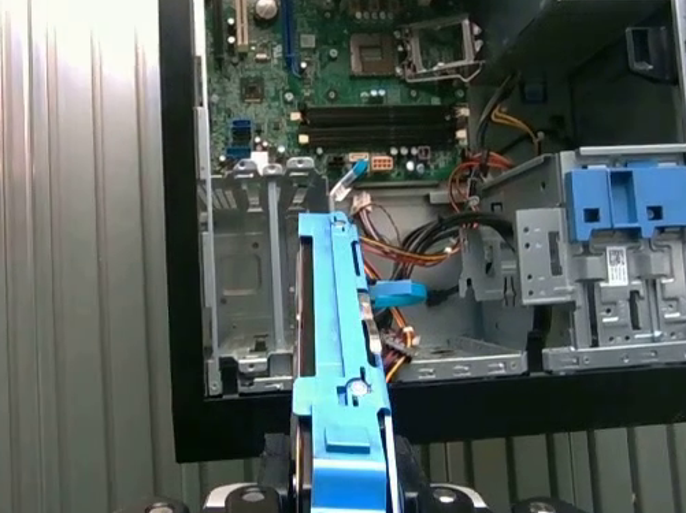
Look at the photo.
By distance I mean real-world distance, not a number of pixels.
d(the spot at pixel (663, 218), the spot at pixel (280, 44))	0.334 m
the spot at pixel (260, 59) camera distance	0.475 m
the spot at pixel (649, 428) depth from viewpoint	0.528 m
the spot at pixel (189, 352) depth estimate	0.304 m
